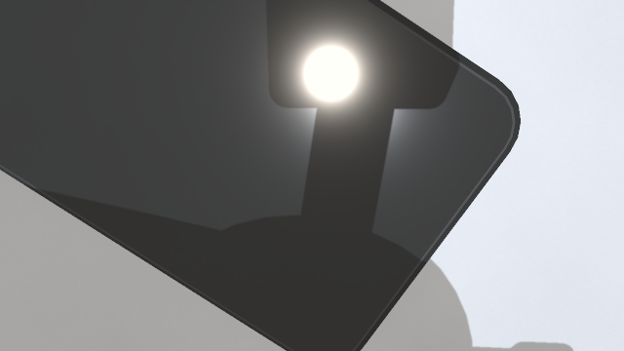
Which lies at the greater depth: the spot at pixel (217, 107) or the spot at pixel (93, 310)? Answer in JSON.
Answer:
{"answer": "spot at pixel (93, 310)"}
Which lies at the greater depth: the phone near (254, 146) or the spot at pixel (68, 318)? Answer in JSON.
Answer:
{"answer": "spot at pixel (68, 318)"}
How far away from the viewer does the spot at pixel (80, 286) sit? Give it in centimeters. Answer in JSON.
Answer:
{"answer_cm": 11.9}
Looking at this photo, what's the depth of the spot at pixel (163, 106)? Give it in centimeters. Answer in JSON.
Answer:
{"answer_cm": 10.0}
Depth of the spot at pixel (337, 323) from the viewer? Give it in centimeters. Answer in JSON.
Answer:
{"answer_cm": 10.6}
